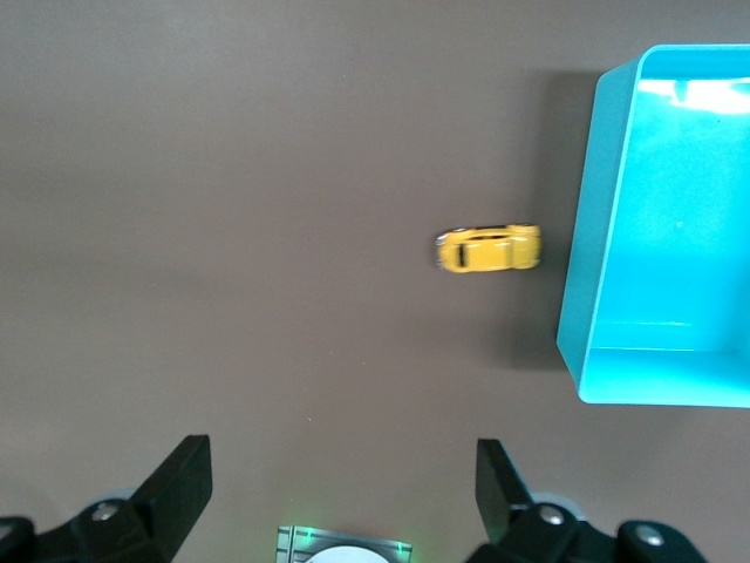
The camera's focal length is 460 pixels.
* **gripper lateral delta to the yellow beetle car (centimetres; use signs: + is right):** +12
* **fingertips to the yellow beetle car along approach axis (centimetres):** 32
